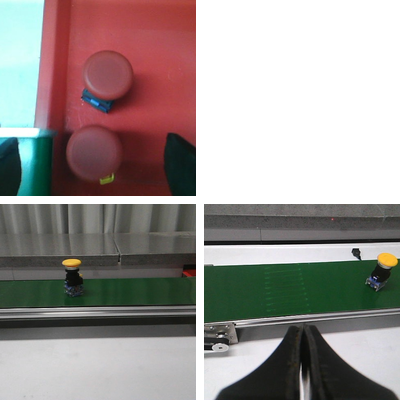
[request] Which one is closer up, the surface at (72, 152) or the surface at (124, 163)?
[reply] The surface at (72, 152)
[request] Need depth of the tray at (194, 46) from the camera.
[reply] 268 mm
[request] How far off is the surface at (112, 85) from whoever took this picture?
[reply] 180 mm
